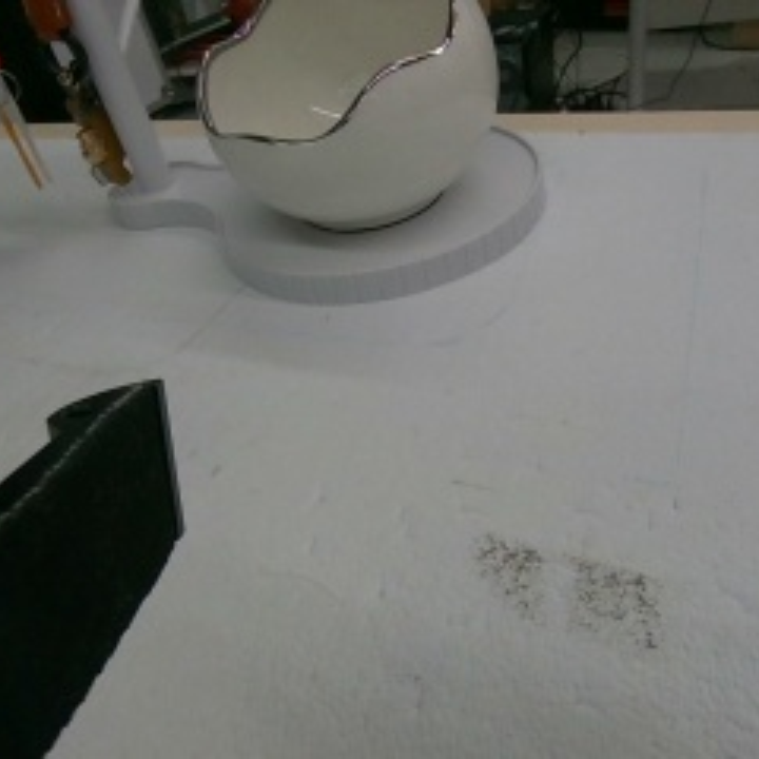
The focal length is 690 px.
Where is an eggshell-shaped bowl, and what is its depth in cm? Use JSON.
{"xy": [368, 121], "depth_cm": 26.1}
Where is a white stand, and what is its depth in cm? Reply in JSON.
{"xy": [308, 264], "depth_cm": 30.8}
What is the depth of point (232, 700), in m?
0.175
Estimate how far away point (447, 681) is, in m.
0.171
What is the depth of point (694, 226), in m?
0.308
